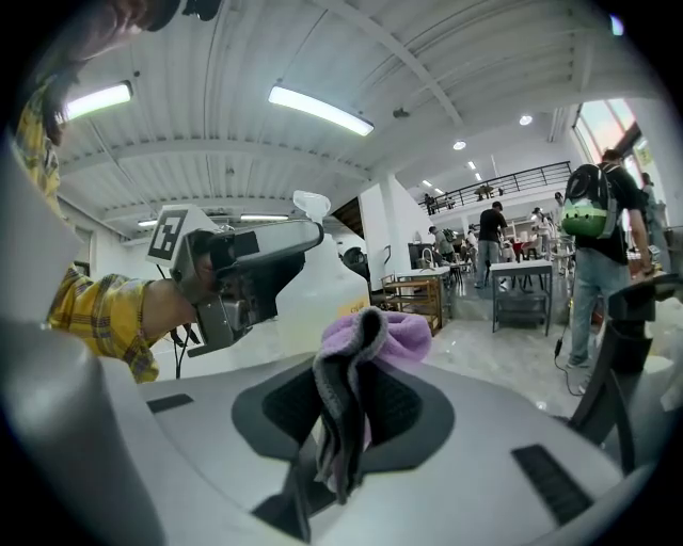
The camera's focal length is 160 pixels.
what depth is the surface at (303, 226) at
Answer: 0.4 feet.
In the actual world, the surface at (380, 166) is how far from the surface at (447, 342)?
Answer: 9.8 feet.
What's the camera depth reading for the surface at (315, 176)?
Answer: 9.4 feet.
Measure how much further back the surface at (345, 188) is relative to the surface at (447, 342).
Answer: 6.0 feet.
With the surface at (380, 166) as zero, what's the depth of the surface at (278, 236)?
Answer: -8.2 feet.
